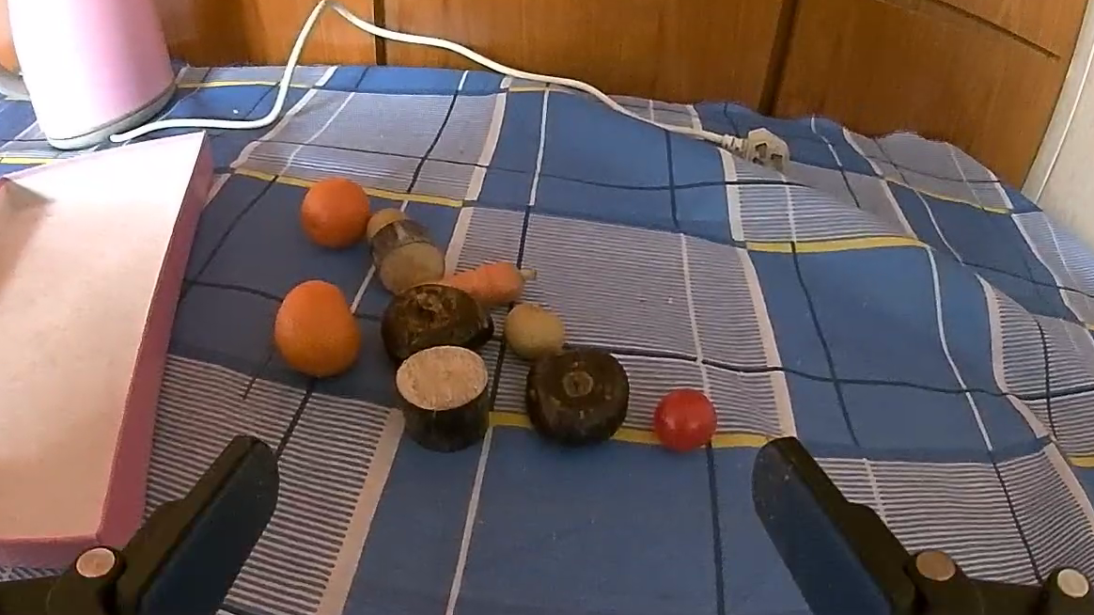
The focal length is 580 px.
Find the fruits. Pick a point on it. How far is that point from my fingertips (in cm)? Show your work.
Where the fingertips would meet: at (518, 428), depth ≈ 12.9 cm
Fruits: at (433, 327), depth ≈ 23.7 cm
Ahead = object depth − fingertip depth = 23.7 − 12.9 = 10.8 cm
Right of the fingertips ≈ -3.4 cm
Down from the fingertips ≈ -1.2 cm
Straight-line distance = √(ahead² + right² + down²) = √(10.8² + (-3.4)² + (-1.2)²) = 11.4 cm
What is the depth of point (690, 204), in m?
0.36
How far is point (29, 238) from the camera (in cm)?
28.8
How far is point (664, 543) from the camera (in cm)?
18.7
